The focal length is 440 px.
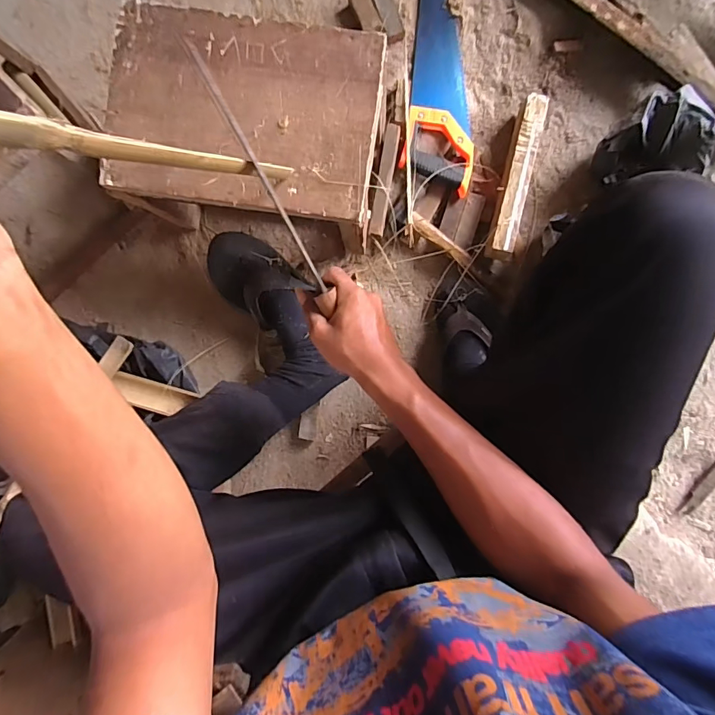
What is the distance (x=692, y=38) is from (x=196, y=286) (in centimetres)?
93.4

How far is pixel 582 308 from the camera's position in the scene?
0.381m

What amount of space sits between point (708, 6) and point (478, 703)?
1.065 meters

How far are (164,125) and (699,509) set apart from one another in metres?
1.033

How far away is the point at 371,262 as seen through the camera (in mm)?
776

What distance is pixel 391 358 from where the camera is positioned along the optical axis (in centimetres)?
43.6

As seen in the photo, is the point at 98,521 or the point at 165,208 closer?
the point at 98,521

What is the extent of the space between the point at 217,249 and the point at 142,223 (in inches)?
6.87

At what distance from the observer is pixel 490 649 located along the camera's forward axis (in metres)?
0.272

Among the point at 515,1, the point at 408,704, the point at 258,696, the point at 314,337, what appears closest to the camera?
the point at 408,704

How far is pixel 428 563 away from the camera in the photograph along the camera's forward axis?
0.396 meters

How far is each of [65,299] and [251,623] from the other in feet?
1.983

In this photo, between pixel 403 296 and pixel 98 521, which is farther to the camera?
pixel 403 296

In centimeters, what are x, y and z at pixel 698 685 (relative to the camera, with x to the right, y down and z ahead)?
(17.9, 17.1, 23.1)

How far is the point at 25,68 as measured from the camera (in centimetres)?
72.0

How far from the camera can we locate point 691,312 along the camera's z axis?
13.64 inches

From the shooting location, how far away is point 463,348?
2.337ft

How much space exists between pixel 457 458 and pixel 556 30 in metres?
0.764

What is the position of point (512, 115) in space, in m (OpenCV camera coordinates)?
(0.269, -0.422, 0.759)

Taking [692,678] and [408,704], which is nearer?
[692,678]

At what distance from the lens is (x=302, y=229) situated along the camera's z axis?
738 millimetres

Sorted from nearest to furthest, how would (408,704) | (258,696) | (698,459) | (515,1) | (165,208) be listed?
(408,704)
(258,696)
(165,208)
(515,1)
(698,459)

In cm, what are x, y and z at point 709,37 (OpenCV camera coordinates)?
(60.0, -54.5, 73.2)
